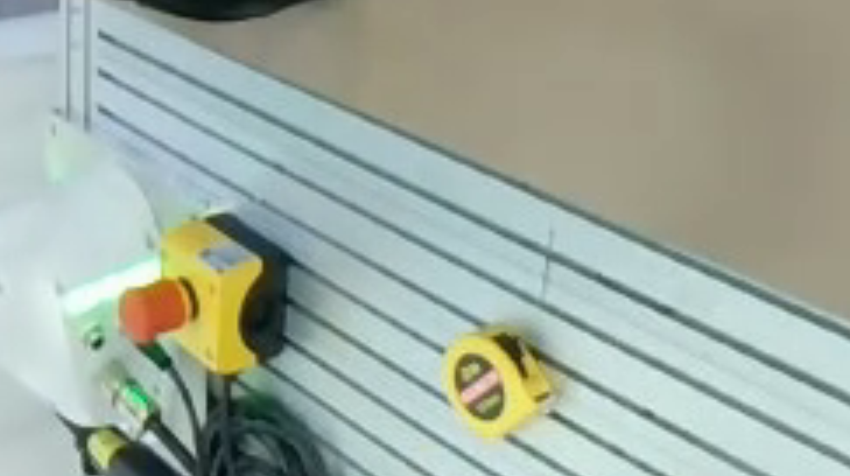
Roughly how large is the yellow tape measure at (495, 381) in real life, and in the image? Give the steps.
True size ≈ 5.5 cm
Opposite edges: (466, 338), (523, 422)
Size in the image = sqrt((523 - 466)^2 + (422 - 338)^2) = 102 px
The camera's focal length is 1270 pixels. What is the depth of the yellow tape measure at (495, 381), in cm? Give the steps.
Distance from the camera = focal length * true size / size in the image = 1270 * 5.5 / 102 = 68.5 cm
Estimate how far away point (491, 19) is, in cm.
46.3
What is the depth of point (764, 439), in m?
0.598
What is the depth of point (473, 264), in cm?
70.6
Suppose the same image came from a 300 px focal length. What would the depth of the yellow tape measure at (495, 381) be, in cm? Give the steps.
Distance from the camera = focal length * true size / size in the image = 300 * 5.5 / 102 = 16.2 cm
